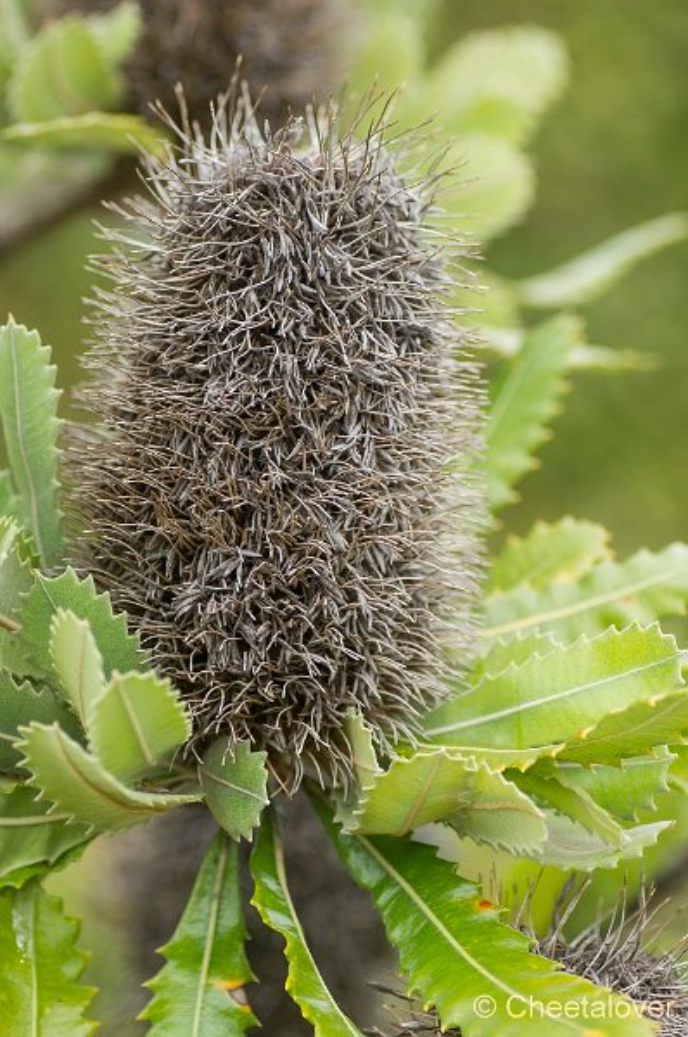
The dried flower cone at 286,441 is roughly 7.8 centimetres across.
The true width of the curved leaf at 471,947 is 2.1 centimetres.
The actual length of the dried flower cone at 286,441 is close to 12.7 centimetres.
